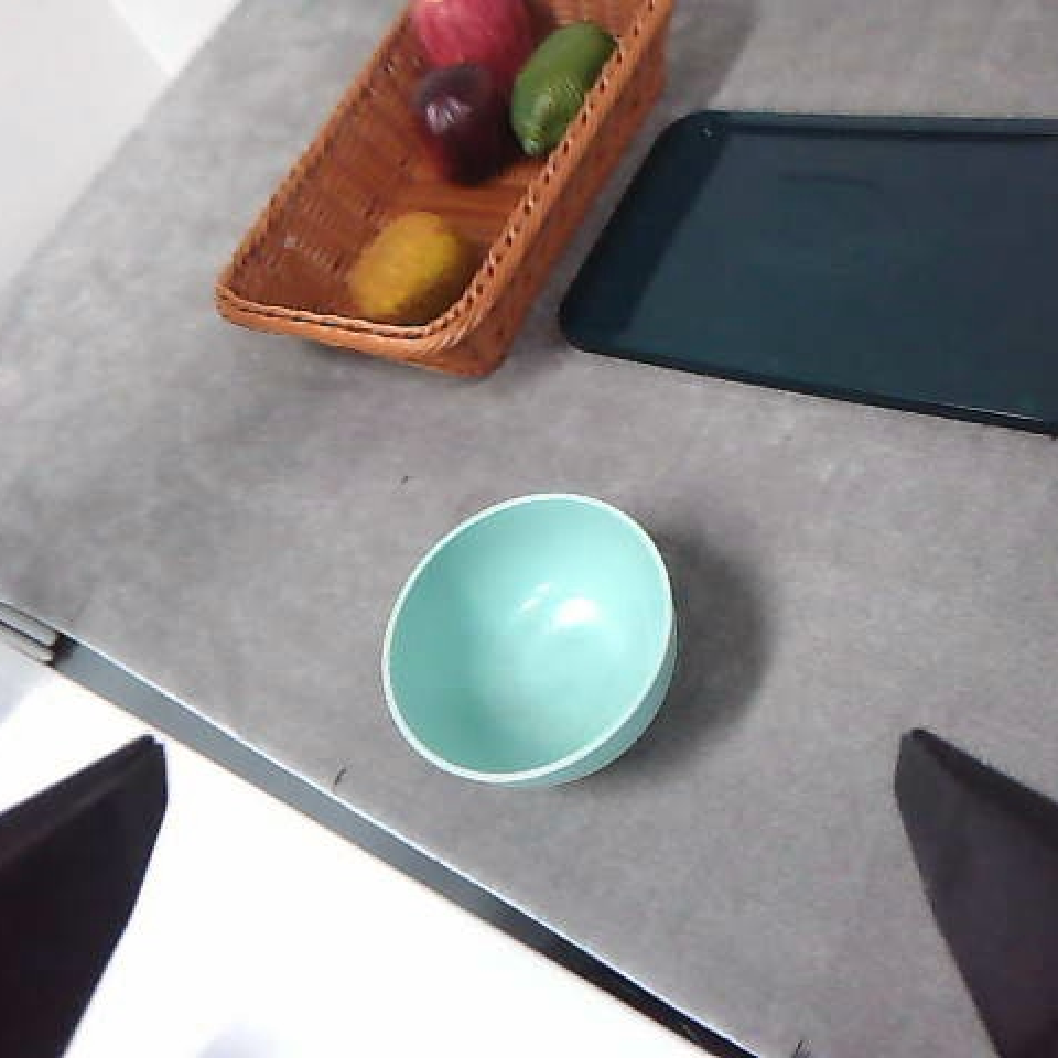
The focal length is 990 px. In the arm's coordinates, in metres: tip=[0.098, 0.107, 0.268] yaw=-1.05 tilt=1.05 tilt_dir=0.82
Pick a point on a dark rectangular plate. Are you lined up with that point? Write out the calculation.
Dark rectangular plate: at (887, 267)
Where the gripper would land if lowered straight down: (894, 1046)
Gap right in the picture ≈ 0.060 m
Gap up in the picture ≈ 0.316 m
Picture right, in the arm's axes = (cos(yaw), sin(yaw)) = (cos(-1.05), sin(-1.05)) = (0.498, -0.867)
Picture up, in the arm's axes = (-sin(yaw), cos(yaw)) = (0.867, 0.498)
Move = gap right × picture right + gap up × picture up = 0.060 × (0.498, -0.867) + 0.316 × (0.867, 0.498) = (0.304, 0.105) m
Goal = tip + move = (0.098, 0.107) + (0.304, 0.105) = (0.402, 0.212) m
Distance to move = √(0.304² + 0.105²) = 0.322 m
Lined up (within 0.02 m)? 0.322 ≥ 0.02, so no
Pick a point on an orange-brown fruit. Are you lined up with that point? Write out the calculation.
Orange-brown fruit: at (408, 267)
Where the gripper would land if lowered straight down: (894, 1046)
Gap right in the picture ≈ -0.164 m
Gap up in the picture ≈ 0.363 m
Picture right, in the arm's axes = (cos(yaw), sin(yaw)) = (cos(-1.05), sin(-1.05)) = (0.498, -0.867)
Picture up, in the arm's axes = (-sin(yaw), cos(yaw)) = (0.867, 0.498)
Move = gap right × picture right + gap up × picture up = -0.164 × (0.498, -0.867) + 0.363 × (0.867, 0.498) = (0.233, 0.323) m
Goal = tip + move = (0.098, 0.107) + (0.233, 0.323) = (0.331, 0.430) m
Distance to move = √(0.233² + 0.323²) = 0.398 m
Lined up (within 0.02 m)? 0.398 ≥ 0.02, so no
